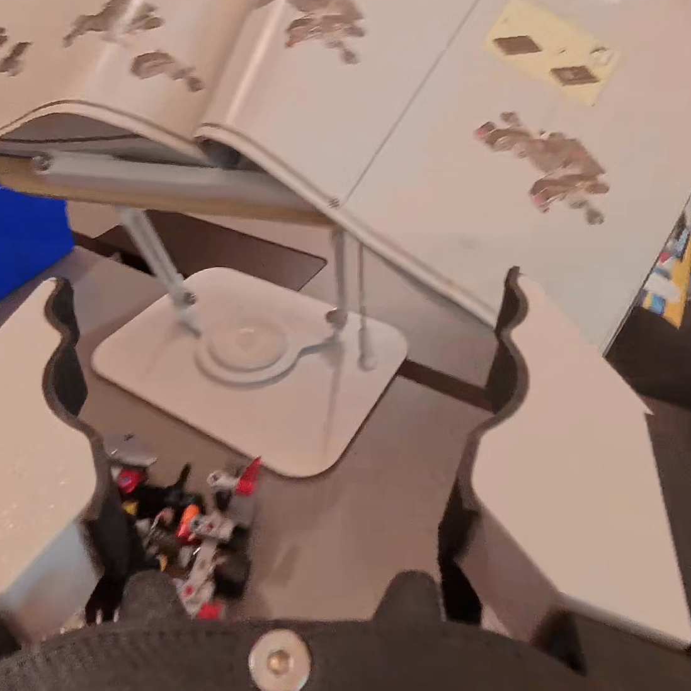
* **the point at 210,509 depth (from camera):** 31 centimetres
* **measured distance the point at 346,549 to the point at 48,610:** 25 centimetres
* **the point at 678,268–the point at 67,189 distance:** 34 centimetres
* **the point at 67,189 distance from lens:** 29 centimetres
* **larger camera distance the point at 48,610 or the point at 346,549:** The point at 346,549
* **the point at 462,248 depth value:** 24 centimetres
